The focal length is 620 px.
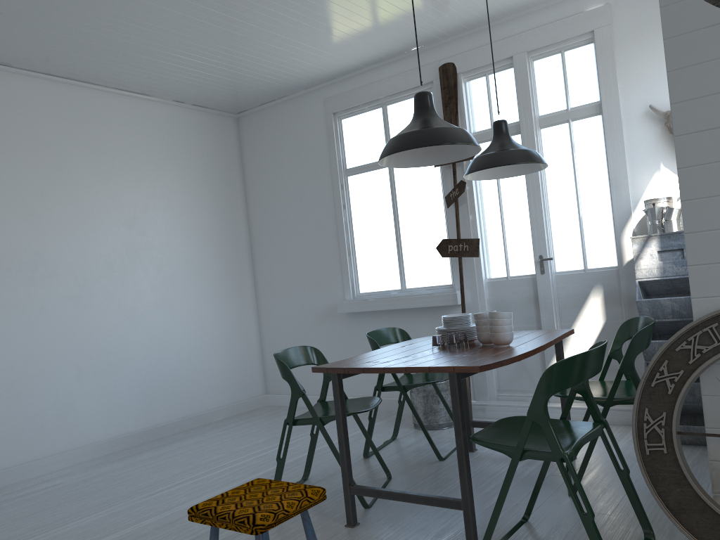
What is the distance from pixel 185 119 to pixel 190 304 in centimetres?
214

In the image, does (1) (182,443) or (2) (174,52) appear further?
(1) (182,443)

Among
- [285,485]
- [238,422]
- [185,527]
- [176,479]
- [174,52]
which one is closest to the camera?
[285,485]

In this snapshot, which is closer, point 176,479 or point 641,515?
point 641,515

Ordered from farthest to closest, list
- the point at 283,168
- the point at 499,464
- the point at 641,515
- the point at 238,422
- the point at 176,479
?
the point at 283,168, the point at 238,422, the point at 176,479, the point at 499,464, the point at 641,515

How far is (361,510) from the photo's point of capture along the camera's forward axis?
384cm

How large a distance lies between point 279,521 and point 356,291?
4.65 m

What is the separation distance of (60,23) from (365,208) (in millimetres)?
3331

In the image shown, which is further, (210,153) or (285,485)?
(210,153)

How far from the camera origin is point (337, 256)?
703 centimetres

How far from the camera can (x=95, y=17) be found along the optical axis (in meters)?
4.86

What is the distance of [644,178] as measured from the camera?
509 centimetres

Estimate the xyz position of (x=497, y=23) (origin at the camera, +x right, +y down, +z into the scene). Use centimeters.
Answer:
(127, -238, 575)

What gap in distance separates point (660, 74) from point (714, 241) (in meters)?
2.78

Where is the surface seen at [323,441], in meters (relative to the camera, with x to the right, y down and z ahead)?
(-0.33, 1.45, 5.64)

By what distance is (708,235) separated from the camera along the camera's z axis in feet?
9.13

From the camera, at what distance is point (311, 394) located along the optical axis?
24.2 feet

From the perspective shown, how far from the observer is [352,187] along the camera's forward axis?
6.93m

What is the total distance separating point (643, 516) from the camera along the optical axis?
305 cm

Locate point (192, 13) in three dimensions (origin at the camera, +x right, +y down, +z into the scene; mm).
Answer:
(-1335, -2136, 4963)

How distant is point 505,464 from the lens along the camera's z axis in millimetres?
4437

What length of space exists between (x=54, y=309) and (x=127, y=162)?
1.73 metres

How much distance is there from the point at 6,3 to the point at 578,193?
15.5 feet
